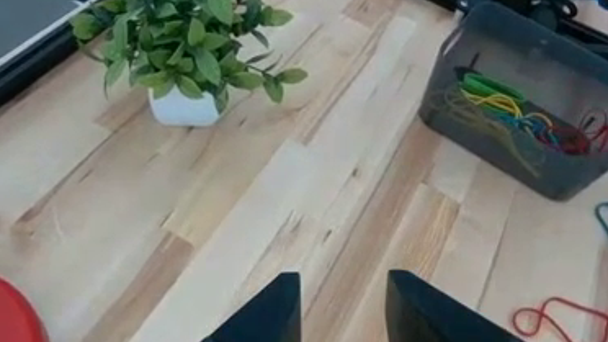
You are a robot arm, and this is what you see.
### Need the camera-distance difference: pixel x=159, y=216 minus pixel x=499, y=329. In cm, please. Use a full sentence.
Pixel x=159, y=216 is farther from the camera than pixel x=499, y=329 by 35.9 cm.

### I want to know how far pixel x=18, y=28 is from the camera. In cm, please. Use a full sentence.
The distance between the lens and pixel x=18, y=28 is 174.9 cm.

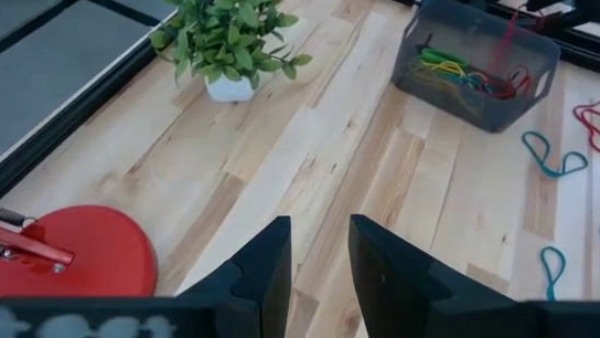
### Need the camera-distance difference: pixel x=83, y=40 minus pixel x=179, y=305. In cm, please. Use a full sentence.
Pixel x=83, y=40 is farther from the camera than pixel x=179, y=305 by 170.0 cm.

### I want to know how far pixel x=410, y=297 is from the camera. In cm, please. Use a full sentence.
The distance between the lens and pixel x=410, y=297 is 6.7 cm.

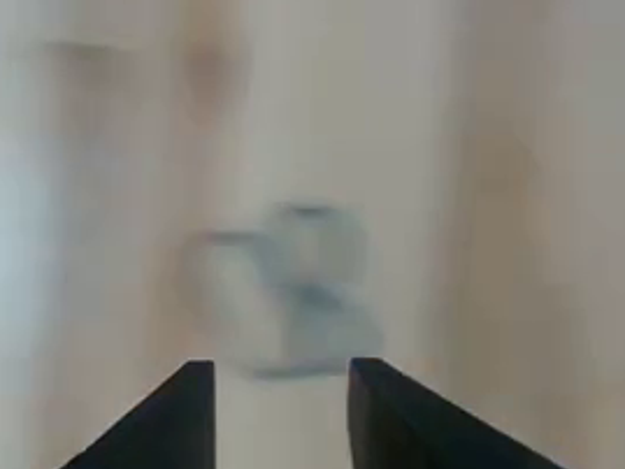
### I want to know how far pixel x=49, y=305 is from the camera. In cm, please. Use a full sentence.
The distance between the lens and pixel x=49, y=305 is 29.6 cm.

